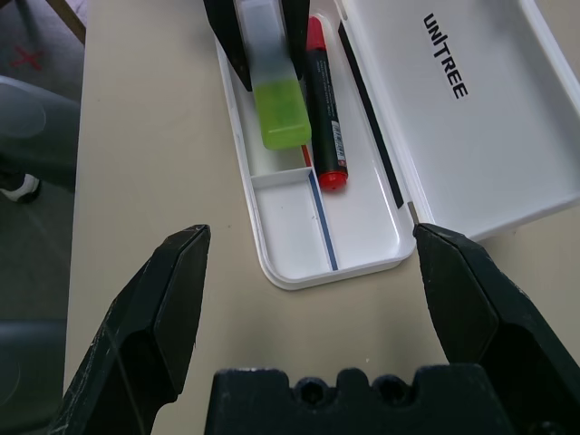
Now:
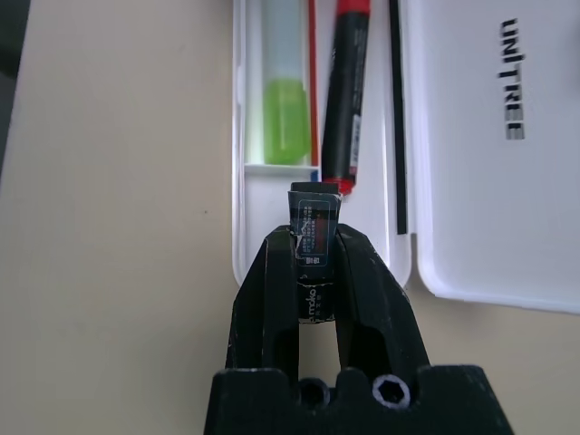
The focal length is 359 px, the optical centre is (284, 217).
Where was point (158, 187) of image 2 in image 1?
[187, 211]
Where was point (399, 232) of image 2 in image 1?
[398, 206]
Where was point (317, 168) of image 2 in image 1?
[311, 167]
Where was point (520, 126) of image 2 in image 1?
[462, 86]
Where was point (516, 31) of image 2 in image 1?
[435, 21]
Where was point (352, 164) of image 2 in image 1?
[339, 158]
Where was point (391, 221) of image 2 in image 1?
[389, 198]
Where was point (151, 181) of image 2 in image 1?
[181, 208]
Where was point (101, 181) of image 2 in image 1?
[143, 215]
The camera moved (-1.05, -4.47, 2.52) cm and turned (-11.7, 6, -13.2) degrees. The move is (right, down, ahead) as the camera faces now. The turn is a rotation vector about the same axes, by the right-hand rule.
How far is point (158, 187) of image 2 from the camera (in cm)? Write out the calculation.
In image 1: (187, 211)
Lens distortion: small
Without the rotation = (187, 211) rotated by (11.7, -6, 13.2) degrees = (155, 107)
Parallax in y = 107 − 187 = -80 px
Pixels from centre = 107 − 217 = -110 px
Depth = (focal length × move down − pixels from centre × move ahead) ÷ parallax = (359 × (-4.47) − (-110) × 2.52) ÷ (-80) = (-1604.73 − (-277.2)) ÷ (-80) = -1327.53 ÷ (-80) = 16.6 cm
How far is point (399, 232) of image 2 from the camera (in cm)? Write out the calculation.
In image 1: (398, 206)
Lens distortion: small
Without the rotation = (398, 206) rotated by (11.7, -6, 13.2) degrees = (368, 155)
Parallax in y = 155 − 232 = -77 px
Pixels from centre = 155 − 217 = -62 px
Depth = (focal length × move down − pixels from centre × move ahead) ÷ parallax = (359 × (-4.47) − (-62) × 2.52) ÷ (-77) = (-1604.73 − (-156.24)) ÷ (-77) = -1448.49 ÷ (-77) = 18.8 cm
